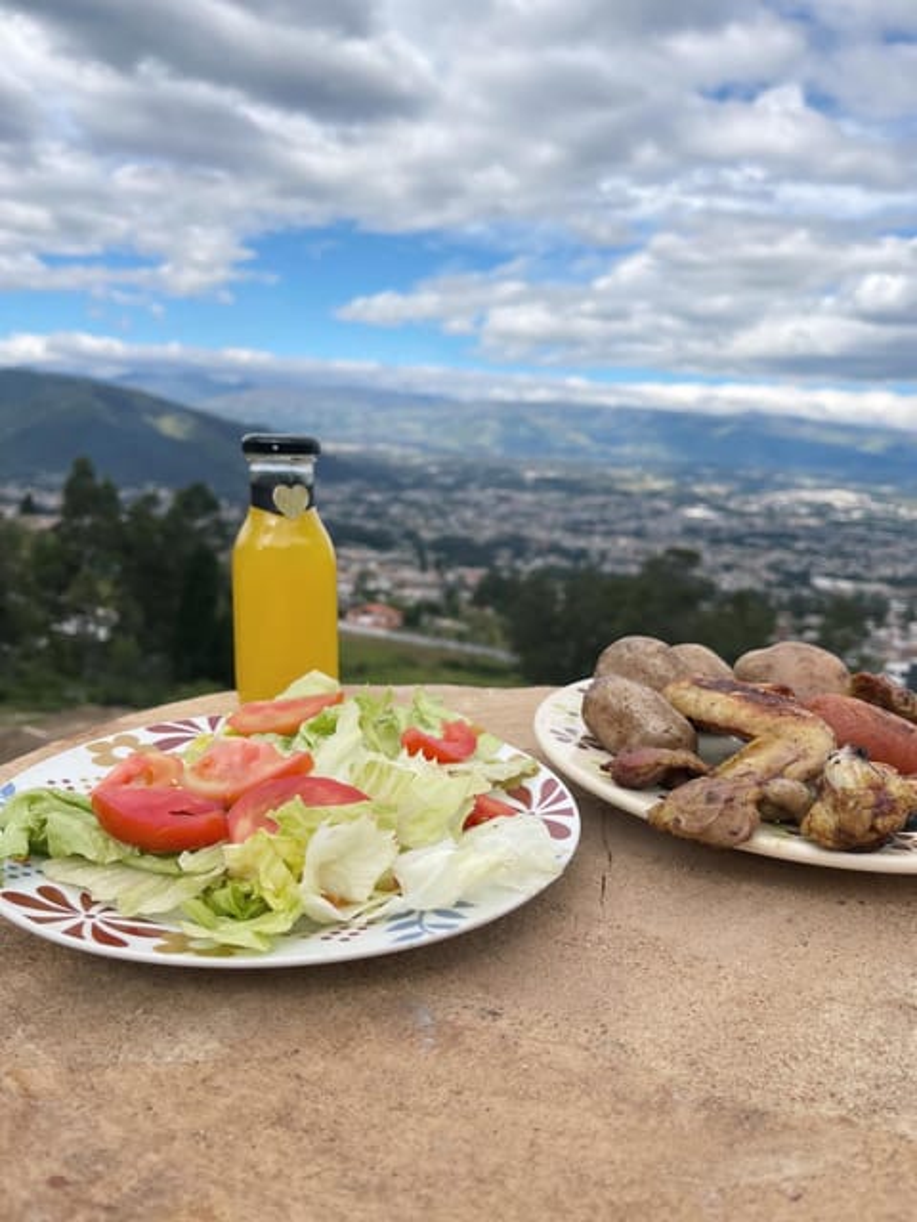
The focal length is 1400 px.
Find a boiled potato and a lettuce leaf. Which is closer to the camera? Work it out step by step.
Boiled potato: pixel (633, 716), depth ≈ 76.4 cm
Lettuce leaf: pixel (478, 863), depth ≈ 62.7 cm
Depths: 62.7 < 76.4
Answer: lettuce leaf
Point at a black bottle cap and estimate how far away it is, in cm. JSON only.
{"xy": [279, 443], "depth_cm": 83.9}
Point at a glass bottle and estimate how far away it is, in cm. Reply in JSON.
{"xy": [283, 571], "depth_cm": 89.2}
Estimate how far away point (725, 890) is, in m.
0.692
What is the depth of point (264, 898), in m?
0.610
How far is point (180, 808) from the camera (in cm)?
64.9
